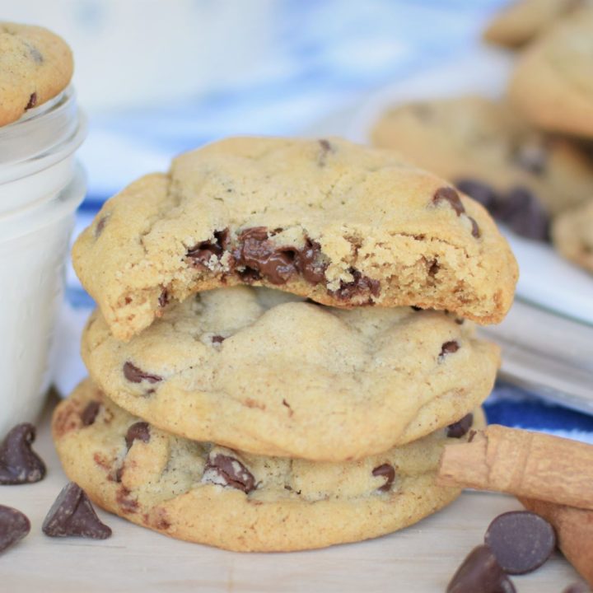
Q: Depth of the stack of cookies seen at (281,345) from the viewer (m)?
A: Roughly 0.258 m from the viewpoint.
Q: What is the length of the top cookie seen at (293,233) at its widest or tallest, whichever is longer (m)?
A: I'd put the top cookie seen at (293,233) at 0.077 m.
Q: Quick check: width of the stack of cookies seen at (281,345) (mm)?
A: It measures about 78 mm.
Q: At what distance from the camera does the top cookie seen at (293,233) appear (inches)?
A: Its depth is about 10.4 in.
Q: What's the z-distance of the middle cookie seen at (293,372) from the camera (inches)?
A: About 10.0 in.
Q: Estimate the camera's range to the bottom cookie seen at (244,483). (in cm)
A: It's roughly 25.8 cm from the lens.
